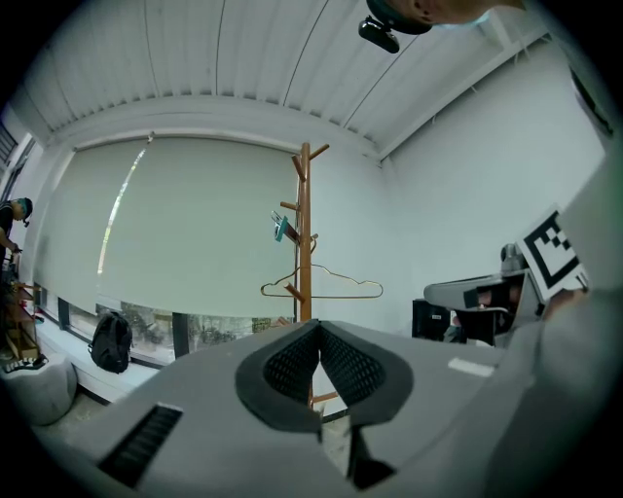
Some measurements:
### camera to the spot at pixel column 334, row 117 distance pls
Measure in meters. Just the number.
1.33

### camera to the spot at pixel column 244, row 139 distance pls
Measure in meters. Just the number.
1.23

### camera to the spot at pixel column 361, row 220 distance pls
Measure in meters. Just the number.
1.31

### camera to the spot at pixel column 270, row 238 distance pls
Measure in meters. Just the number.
1.15

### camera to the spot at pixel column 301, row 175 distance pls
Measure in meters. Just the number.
0.46

